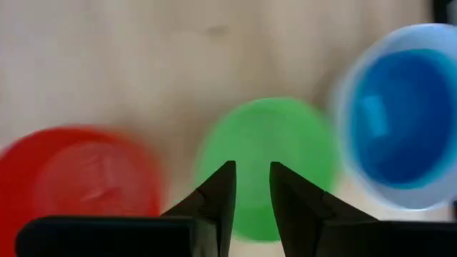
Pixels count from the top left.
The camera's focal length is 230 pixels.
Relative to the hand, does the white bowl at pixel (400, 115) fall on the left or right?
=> Right!
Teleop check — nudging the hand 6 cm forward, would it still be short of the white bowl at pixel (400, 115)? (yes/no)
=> yes
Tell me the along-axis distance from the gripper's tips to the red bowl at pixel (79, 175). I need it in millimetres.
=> Around 77 mm forward.
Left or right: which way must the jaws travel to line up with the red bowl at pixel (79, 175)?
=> Confirmed: left.
